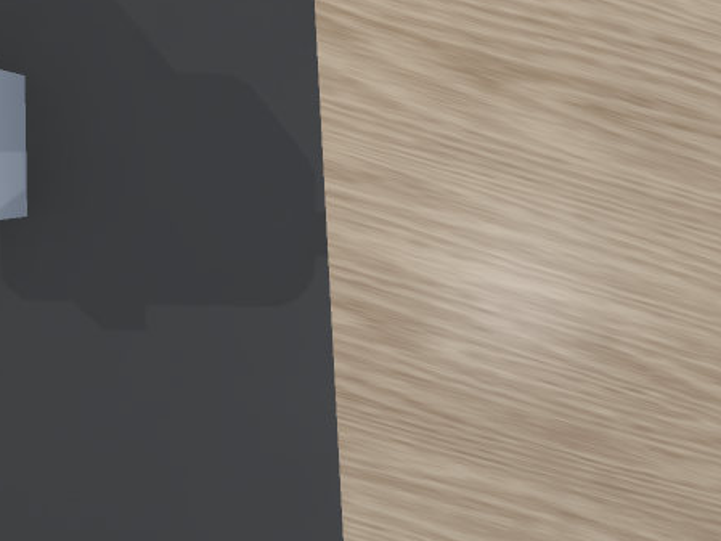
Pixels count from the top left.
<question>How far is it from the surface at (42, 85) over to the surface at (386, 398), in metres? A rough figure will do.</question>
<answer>about 0.75 m</answer>
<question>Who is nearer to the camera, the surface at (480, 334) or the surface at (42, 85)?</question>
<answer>the surface at (42, 85)</answer>
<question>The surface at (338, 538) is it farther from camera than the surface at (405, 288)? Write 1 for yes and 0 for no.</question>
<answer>0</answer>
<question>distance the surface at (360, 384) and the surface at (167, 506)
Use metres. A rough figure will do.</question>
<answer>about 0.70 m</answer>
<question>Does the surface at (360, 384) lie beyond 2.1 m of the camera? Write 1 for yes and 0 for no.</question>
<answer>0</answer>
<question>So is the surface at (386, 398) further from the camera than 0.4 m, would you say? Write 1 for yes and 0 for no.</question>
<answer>1</answer>
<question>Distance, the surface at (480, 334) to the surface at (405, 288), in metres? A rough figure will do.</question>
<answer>about 0.10 m</answer>
